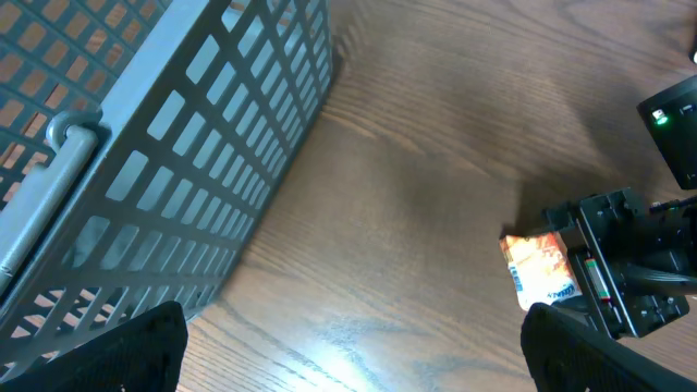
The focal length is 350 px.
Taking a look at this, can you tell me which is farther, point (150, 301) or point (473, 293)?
point (473, 293)

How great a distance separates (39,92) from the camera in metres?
0.36

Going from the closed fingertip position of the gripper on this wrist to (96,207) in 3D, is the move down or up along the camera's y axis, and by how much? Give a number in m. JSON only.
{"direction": "up", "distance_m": 0.029}

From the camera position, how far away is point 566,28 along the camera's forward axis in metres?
0.43

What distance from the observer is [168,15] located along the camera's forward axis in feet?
0.49

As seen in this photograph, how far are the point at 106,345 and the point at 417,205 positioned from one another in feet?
1.13

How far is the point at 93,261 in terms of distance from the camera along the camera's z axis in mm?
174

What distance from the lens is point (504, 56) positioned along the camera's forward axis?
1.412 feet

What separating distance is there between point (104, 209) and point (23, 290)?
47 millimetres

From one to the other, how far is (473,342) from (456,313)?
0.102 feet

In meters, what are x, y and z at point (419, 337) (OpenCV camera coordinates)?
(0.070, 0.142, 0.356)

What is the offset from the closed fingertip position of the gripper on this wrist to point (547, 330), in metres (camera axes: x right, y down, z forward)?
(0.048, -0.002, -0.012)

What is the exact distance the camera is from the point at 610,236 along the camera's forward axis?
0.25 meters

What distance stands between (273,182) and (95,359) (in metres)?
0.31

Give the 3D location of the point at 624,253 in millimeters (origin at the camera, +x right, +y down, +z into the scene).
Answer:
(186, 39, 238)

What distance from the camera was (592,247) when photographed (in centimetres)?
25.4

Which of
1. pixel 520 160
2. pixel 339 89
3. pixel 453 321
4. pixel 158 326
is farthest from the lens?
pixel 339 89

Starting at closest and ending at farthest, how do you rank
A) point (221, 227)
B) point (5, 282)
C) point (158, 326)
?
1. point (158, 326)
2. point (5, 282)
3. point (221, 227)

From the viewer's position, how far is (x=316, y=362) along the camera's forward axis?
14.21 inches

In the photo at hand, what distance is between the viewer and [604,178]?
0.38 meters

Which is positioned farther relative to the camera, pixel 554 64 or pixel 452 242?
pixel 554 64

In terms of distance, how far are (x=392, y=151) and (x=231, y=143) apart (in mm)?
211

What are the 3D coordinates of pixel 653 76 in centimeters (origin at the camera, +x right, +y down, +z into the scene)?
(34.9, -13.8, 40.3)

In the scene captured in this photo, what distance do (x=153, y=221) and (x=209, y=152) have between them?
5.4 centimetres

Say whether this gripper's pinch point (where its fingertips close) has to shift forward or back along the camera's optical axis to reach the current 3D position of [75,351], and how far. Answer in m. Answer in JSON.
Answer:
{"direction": "back", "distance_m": 0.027}

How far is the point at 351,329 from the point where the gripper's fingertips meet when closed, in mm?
289

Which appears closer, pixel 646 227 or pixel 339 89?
pixel 646 227
